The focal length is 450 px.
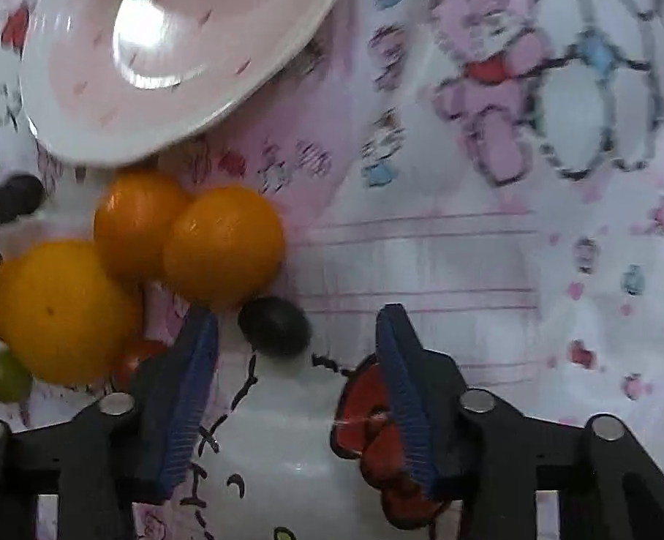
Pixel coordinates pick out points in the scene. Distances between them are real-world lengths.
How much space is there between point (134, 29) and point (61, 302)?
14.5cm

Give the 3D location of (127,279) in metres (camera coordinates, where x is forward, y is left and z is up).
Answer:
(0.162, 0.078, -0.005)

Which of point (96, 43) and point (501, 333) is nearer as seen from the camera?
point (501, 333)

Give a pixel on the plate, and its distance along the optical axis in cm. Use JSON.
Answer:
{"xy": [73, 126], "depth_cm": 17.9}

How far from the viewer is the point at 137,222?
14.9 cm

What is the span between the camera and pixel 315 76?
0.155m

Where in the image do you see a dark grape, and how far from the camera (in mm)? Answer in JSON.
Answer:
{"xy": [275, 325], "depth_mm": 144}

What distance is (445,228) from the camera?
134 millimetres

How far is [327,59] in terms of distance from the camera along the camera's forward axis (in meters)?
0.153

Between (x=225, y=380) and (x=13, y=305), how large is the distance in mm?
93

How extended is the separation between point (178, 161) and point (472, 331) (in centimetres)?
13.1

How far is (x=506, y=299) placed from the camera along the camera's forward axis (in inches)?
5.10

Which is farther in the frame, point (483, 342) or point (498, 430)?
point (483, 342)

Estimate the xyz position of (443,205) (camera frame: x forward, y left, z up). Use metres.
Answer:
(0.133, -0.034, 0.019)

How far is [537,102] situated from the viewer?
118 mm

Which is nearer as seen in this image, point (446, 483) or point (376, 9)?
point (446, 483)

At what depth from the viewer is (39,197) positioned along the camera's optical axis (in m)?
0.180

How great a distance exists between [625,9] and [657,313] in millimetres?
94

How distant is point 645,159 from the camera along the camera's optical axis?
116 millimetres
